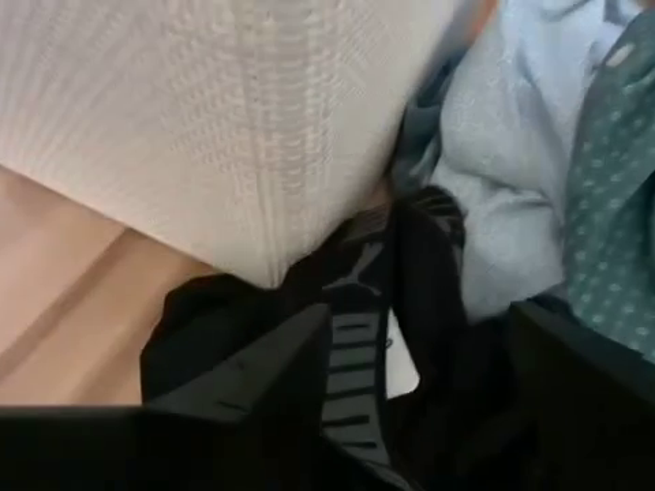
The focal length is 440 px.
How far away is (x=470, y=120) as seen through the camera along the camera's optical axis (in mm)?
264

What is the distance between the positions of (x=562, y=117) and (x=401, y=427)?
7.49 inches

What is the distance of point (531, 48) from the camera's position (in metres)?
0.274

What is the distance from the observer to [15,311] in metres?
0.264

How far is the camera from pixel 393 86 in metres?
0.227

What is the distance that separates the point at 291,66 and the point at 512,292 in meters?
0.162

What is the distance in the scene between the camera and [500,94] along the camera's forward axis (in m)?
0.262

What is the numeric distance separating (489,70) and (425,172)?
0.248ft

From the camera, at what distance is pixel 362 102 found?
0.188m

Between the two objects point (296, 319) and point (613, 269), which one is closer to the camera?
point (296, 319)

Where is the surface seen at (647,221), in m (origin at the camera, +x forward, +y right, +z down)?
(0.182, 0.142, -0.011)

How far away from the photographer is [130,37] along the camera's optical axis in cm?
13.8

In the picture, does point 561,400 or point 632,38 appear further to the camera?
point 632,38

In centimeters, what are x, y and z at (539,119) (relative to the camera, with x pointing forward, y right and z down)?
(24.9, 12.5, -7.5)

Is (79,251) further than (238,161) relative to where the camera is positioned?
Yes

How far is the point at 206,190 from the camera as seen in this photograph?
0.201m

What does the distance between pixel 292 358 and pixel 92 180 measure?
23.0cm
